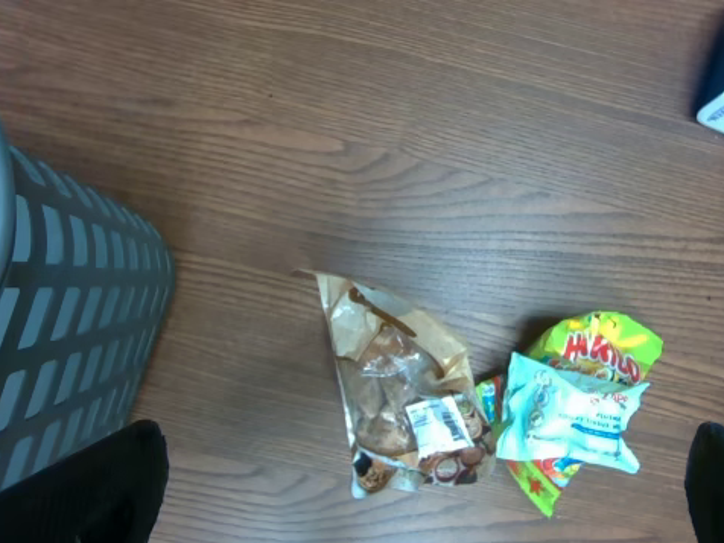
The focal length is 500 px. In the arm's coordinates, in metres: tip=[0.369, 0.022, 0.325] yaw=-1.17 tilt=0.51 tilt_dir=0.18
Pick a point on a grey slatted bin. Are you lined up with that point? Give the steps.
Grey slatted bin: at (55, 273)
Going straight down, the gripper lands at: (373, 333)
Offset right in the picture ≈ -0.137 m
Offset up in the picture ≈ 0.038 m
Picture right, in the arm's axes = (cos(yaw), sin(yaw)) = (cos(-1.17), sin(-1.17)) = (0.390, -0.921)
Picture up, in the arm's axes = (-sin(yaw), cos(yaw)) = (0.921, 0.390)
Move = offset right * picture right + offset up * picture up = -0.137 * (0.390, -0.921) + 0.038 * (0.921, 0.390) = (-0.018, 0.141) m
Goal = tip + move = (0.369, 0.022) + (-0.018, 0.141) = (0.351, 0.163) m
Length of the move = sqrt((-0.018)^2 + 0.141^2) = 0.142 m
Lined up (within 0.02 m)? 0.142 >= 0.02, so no
